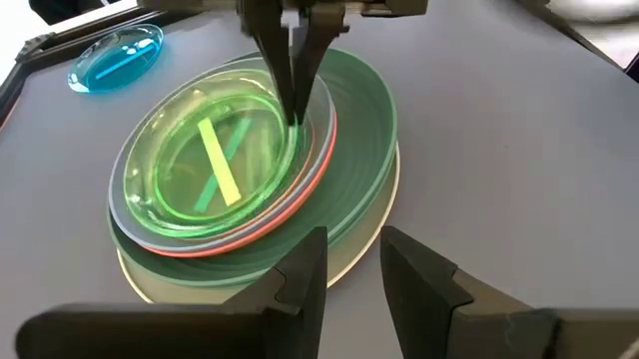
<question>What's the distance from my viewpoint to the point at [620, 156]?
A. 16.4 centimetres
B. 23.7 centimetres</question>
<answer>B. 23.7 centimetres</answer>
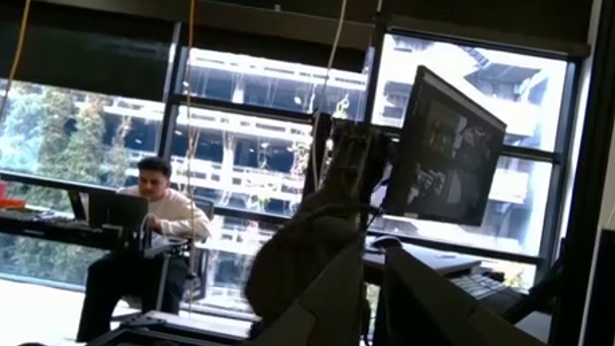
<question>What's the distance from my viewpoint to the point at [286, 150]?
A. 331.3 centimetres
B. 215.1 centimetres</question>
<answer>A. 331.3 centimetres</answer>
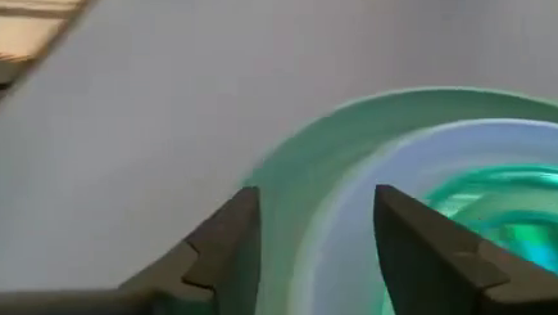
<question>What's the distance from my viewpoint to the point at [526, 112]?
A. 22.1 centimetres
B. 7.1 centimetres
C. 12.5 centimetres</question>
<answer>A. 22.1 centimetres</answer>
